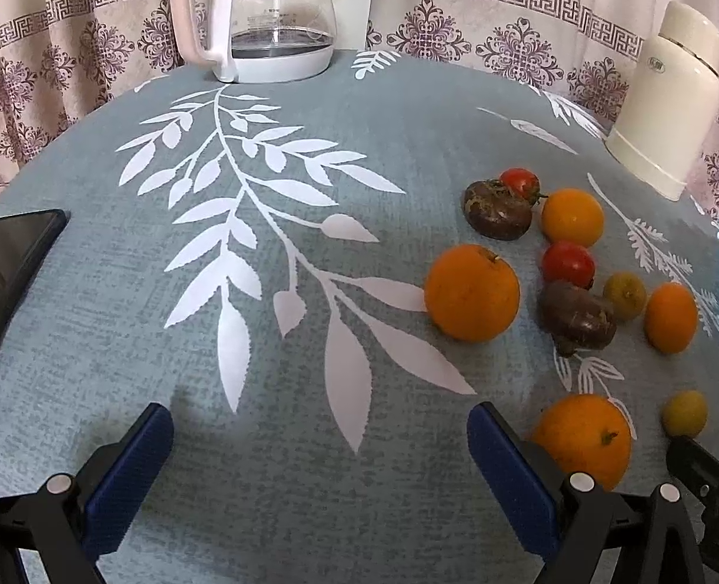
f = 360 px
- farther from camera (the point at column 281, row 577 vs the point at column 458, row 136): point at column 458, row 136
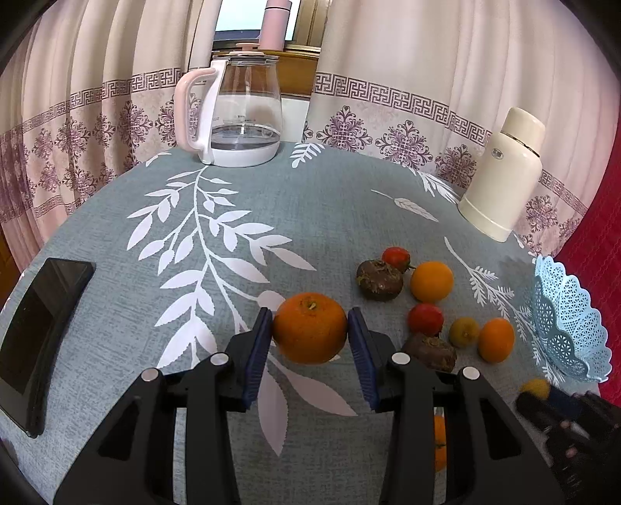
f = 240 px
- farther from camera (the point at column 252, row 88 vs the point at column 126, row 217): point at column 252, row 88
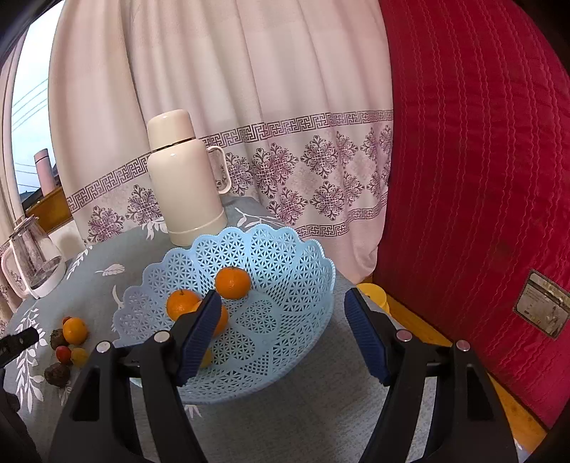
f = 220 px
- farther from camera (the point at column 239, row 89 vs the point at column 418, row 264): point at column 418, row 264
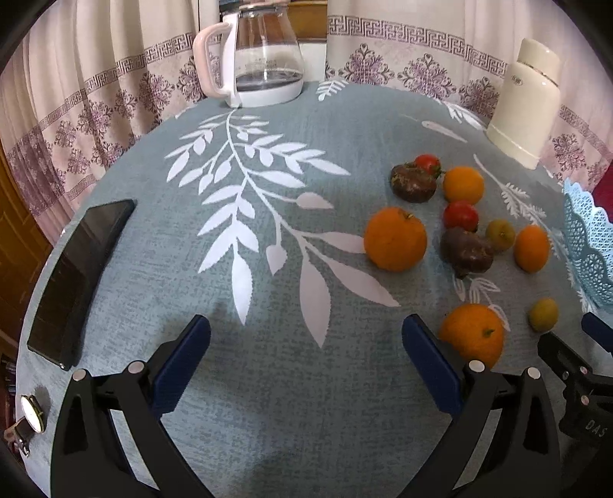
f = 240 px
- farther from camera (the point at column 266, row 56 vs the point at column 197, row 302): point at column 266, row 56
